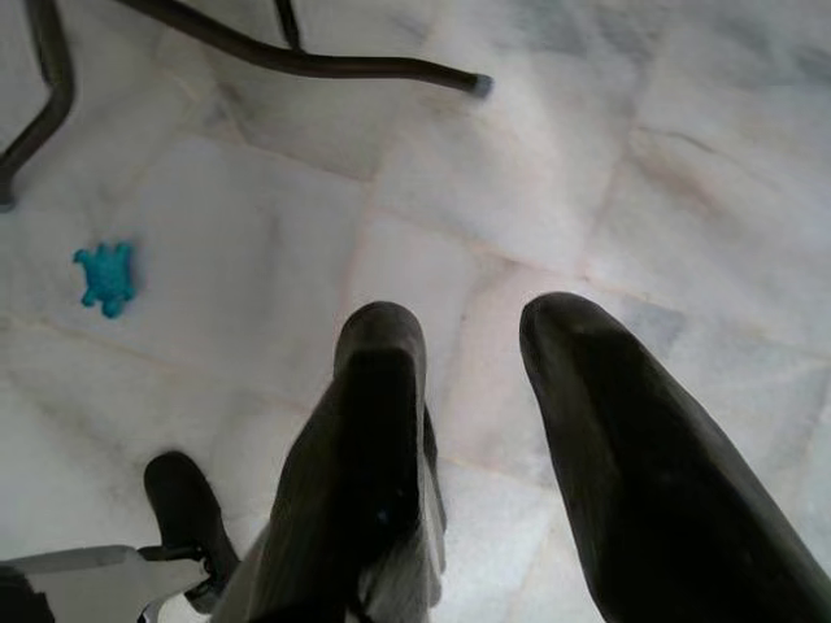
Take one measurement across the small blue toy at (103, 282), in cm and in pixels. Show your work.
Real size ≈ 8.9 cm
Endpoints: (101, 244), (106, 317)
Size in pixels = sqrt((106 - 101)^2 + (317 - 244)^2) = 73 px
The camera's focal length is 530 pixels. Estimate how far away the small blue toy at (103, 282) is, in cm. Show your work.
Distance from the camera = focal length * real size / size in pixels = 530 * 8.9 / 73 = 64.6 cm
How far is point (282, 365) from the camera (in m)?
0.645
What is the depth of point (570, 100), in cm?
65.1
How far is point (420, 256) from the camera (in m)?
0.648
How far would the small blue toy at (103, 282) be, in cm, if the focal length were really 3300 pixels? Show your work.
Distance from the camera = focal length * real size / size in pixels = 3300 * 8.9 / 73 = 402.3 cm
